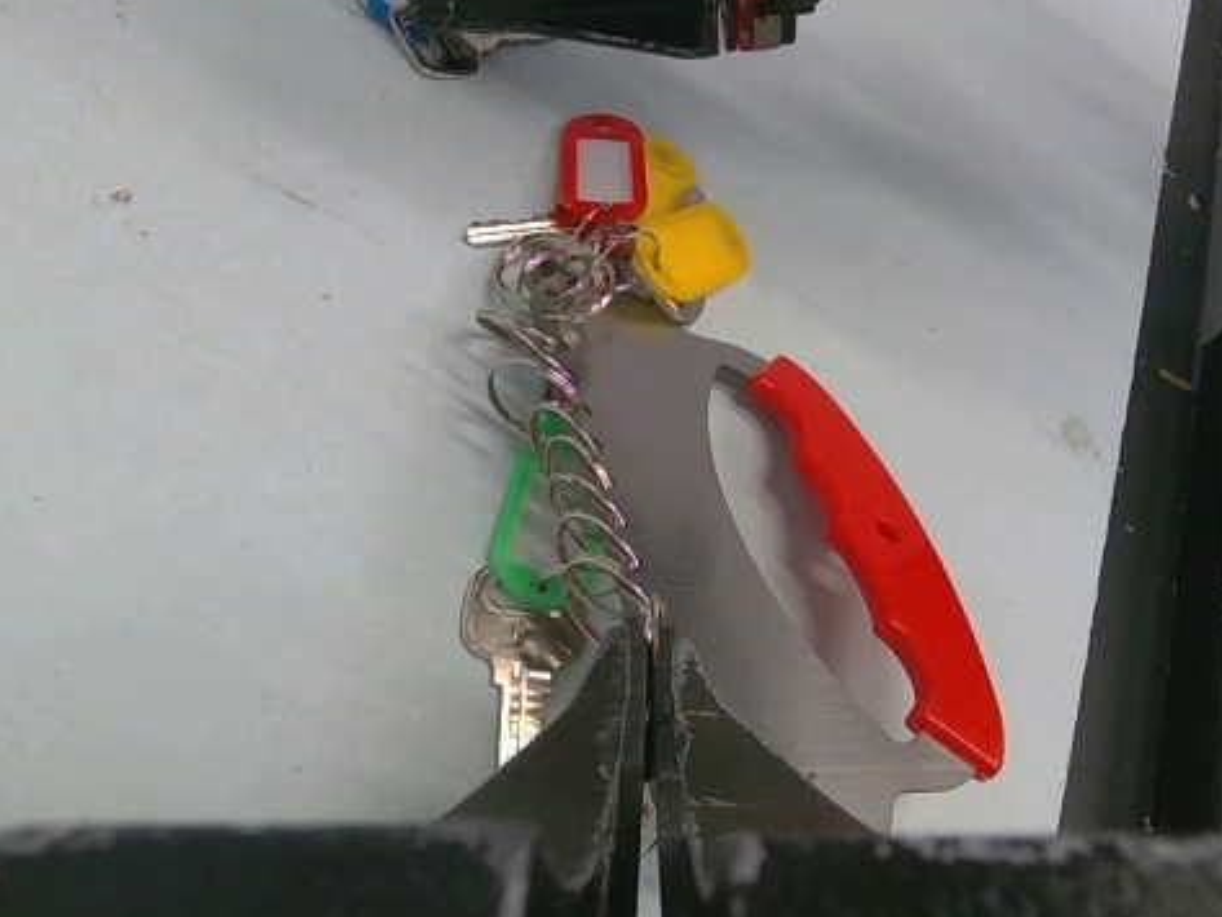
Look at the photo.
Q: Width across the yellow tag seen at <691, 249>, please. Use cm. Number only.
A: 2.4
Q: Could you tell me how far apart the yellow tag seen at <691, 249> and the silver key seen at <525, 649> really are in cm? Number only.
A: 11.8
